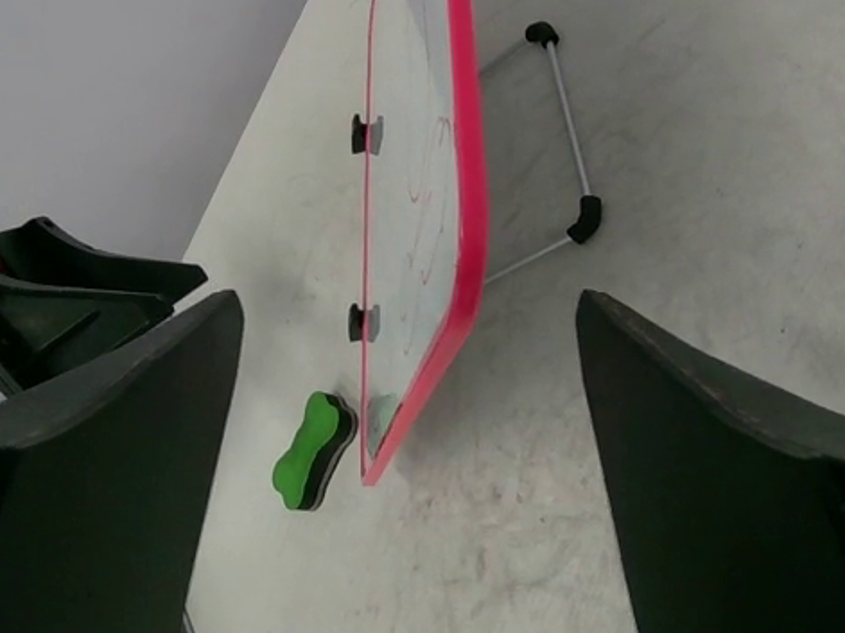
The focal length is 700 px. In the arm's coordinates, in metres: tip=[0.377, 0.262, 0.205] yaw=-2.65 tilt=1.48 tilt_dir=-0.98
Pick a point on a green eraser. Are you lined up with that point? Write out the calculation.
Green eraser: pixel (300, 476)
Going straight down, the gripper lands at: (466, 336)
Error right in the picture ≈ -0.280 m
Error up in the picture ≈ 0.036 m (measured parallel to the ground, though from here the point appears below the landing spot)
Picture right, in the arm's axes = (cos(yaw), sin(yaw)) = (cos(-2.65), sin(-2.65)) = (-0.882, -0.472)
Picture up, in the arm's axes = (-sin(yaw), cos(yaw)) = (0.472, -0.882)
Move = error right × picture right + error up × picture up = -0.280 × (-0.882, -0.472) + 0.036 × (0.472, -0.882) = (0.264, 0.100) m
Goal = tip + move = (0.377, 0.262) + (0.264, 0.100) = (0.641, 0.362) m
Length of the move = √(0.264² + 0.100²) = 0.282 m
Lined up (within 0.02 m)? 0.282 ≥ 0.02, so no
